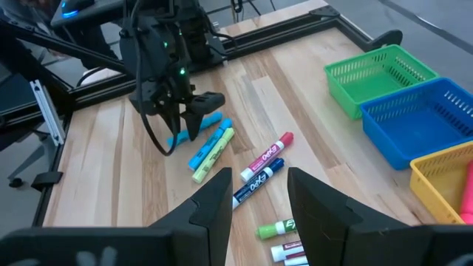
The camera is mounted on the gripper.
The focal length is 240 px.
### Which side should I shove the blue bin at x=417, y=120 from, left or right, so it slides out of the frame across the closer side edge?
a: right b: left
b

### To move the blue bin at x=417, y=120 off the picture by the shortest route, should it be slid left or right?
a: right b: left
a

